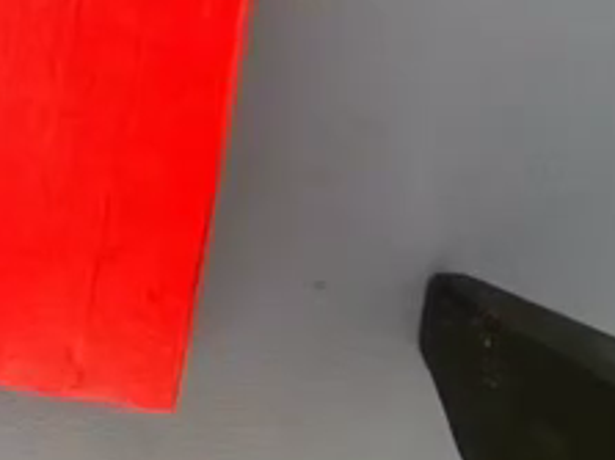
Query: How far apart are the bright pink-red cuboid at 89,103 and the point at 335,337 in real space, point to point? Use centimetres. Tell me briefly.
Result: Looks like 4.6 centimeters.
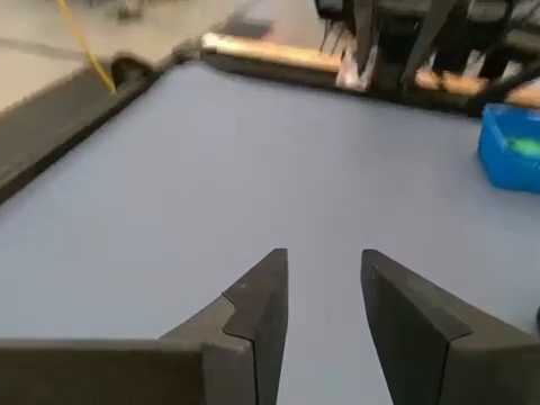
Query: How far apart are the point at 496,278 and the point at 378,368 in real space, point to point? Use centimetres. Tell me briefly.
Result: Looks like 15.7 centimeters.
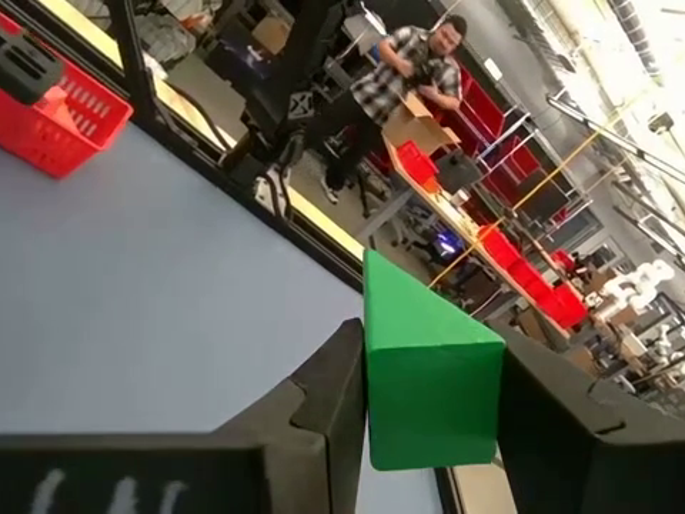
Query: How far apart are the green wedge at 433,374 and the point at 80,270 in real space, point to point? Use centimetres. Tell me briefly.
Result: Looks like 36.7 centimeters.
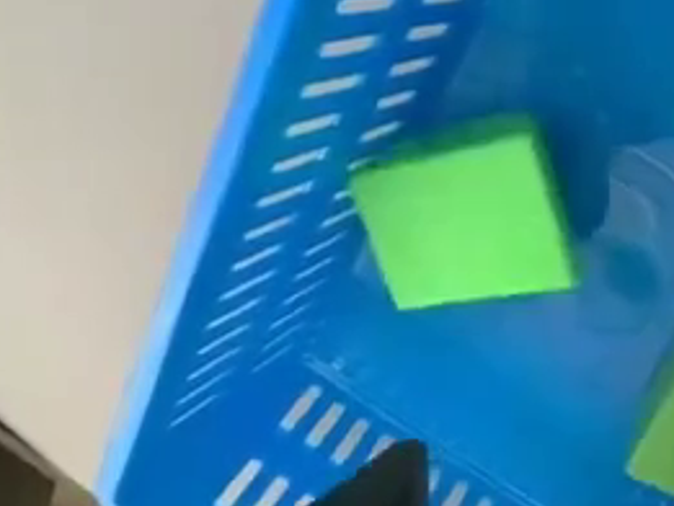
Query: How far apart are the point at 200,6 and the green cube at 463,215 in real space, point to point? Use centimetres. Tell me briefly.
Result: Looks like 7.5 centimeters.
